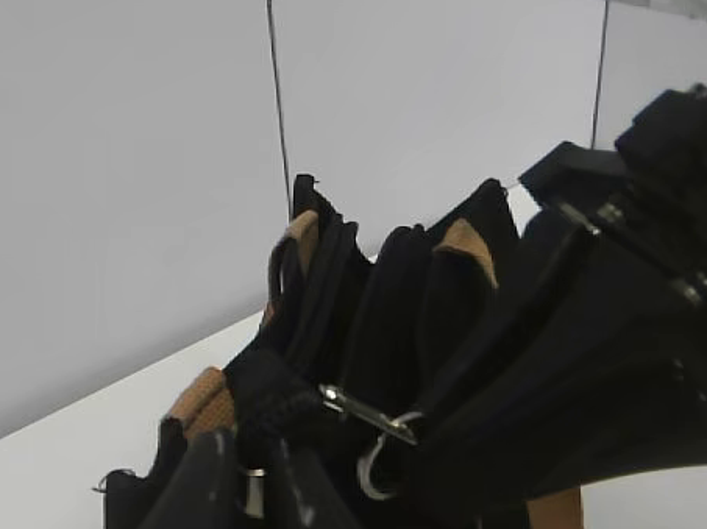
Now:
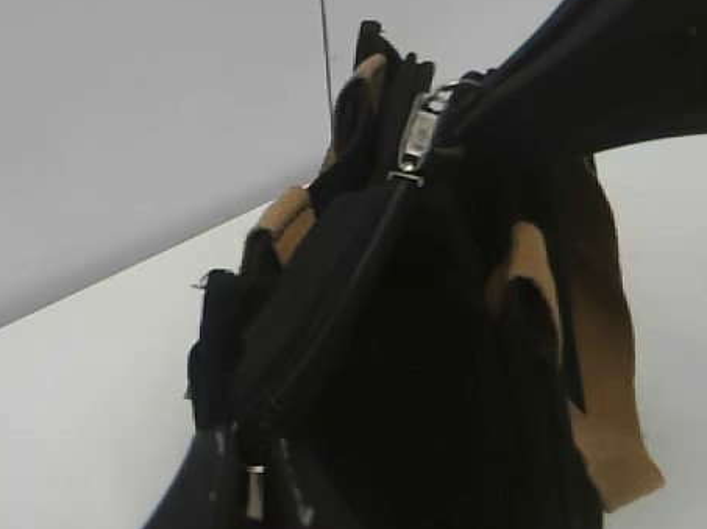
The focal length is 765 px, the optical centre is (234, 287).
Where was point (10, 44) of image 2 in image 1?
out of view
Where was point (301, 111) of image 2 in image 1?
[259, 239]
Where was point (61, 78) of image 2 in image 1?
[24, 215]
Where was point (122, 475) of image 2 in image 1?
out of view
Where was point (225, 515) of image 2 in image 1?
on the gripper
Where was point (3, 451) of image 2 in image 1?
out of view
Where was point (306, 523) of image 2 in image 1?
on the gripper
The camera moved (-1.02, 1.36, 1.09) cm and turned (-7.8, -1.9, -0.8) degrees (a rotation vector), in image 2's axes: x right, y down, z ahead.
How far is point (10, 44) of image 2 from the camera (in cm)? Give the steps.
Same point in image 1: out of view, so can't triangulate
Estimated depth ≈ 44.4 cm
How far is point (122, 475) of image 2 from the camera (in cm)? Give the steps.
Same point in image 1: out of view, so can't triangulate
Estimated depth ≈ 40.4 cm
